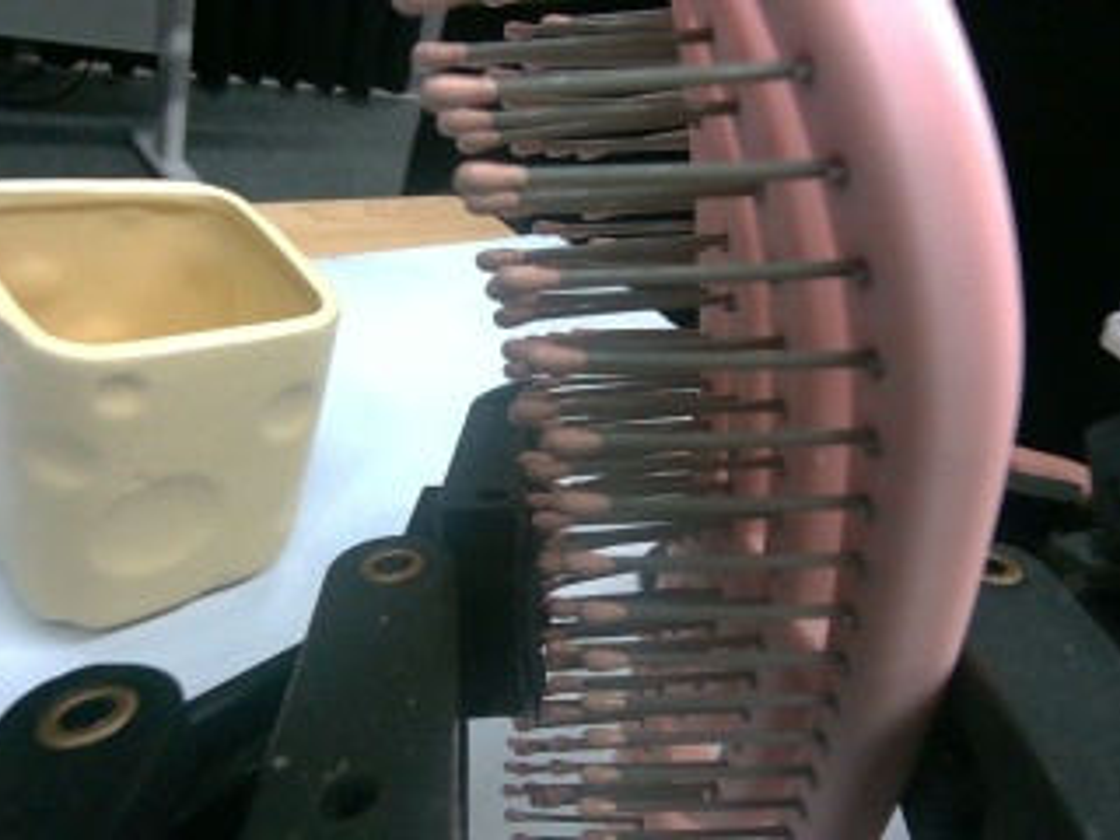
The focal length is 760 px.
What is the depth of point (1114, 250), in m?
0.860
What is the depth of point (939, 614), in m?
0.062
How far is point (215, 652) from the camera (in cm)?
24.3
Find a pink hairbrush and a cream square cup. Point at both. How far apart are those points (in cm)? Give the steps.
Pink hairbrush: pixel (869, 246), depth: about 5.4 cm
Cream square cup: pixel (138, 309), depth: about 25.1 cm
Offset across the image: about 16.7 cm
Depth offset = 25.1 - 5.4 = 19.7 cm
Distance = sqrt(offset across the image^2 + depth offset^2) = sqrt(16.7^2 + 19.7^2) = 25.8 cm
